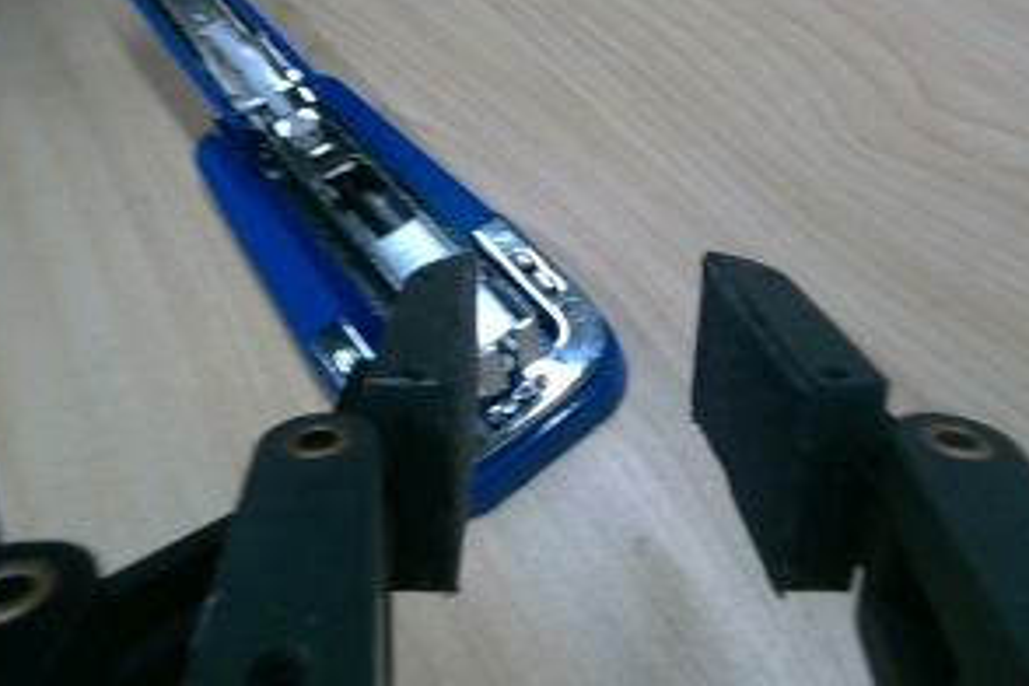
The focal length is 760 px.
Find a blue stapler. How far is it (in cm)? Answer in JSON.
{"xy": [348, 208], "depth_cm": 17.0}
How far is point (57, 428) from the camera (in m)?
0.177
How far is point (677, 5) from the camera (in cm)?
24.4
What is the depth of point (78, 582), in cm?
5.6
